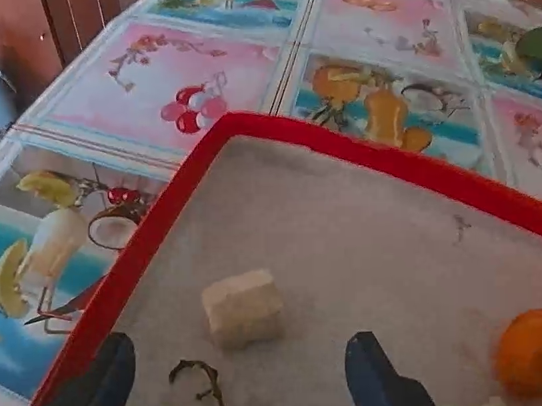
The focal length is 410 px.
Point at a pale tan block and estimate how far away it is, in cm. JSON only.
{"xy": [244, 317], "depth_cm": 13.9}
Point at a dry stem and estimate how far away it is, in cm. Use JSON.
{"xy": [215, 392], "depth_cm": 14.0}
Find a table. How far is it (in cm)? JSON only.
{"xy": [137, 88], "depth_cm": 24.8}
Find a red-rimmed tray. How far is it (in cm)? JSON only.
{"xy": [496, 191], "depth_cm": 16.3}
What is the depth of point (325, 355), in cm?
14.9
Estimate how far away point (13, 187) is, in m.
0.20
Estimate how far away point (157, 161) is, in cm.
21.3
